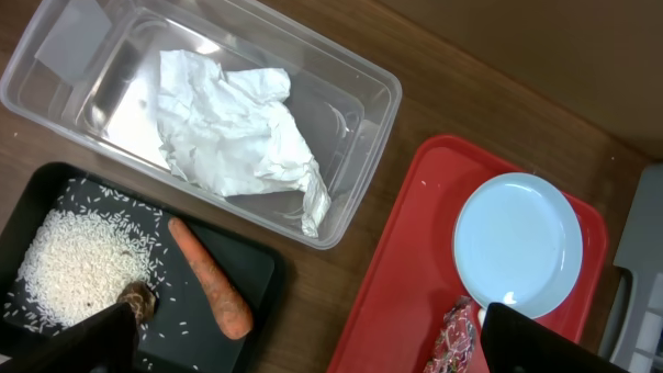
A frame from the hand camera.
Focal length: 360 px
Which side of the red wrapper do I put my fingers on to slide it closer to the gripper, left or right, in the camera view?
right
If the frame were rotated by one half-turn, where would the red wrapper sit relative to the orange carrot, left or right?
left
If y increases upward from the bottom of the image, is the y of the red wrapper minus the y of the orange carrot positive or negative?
negative
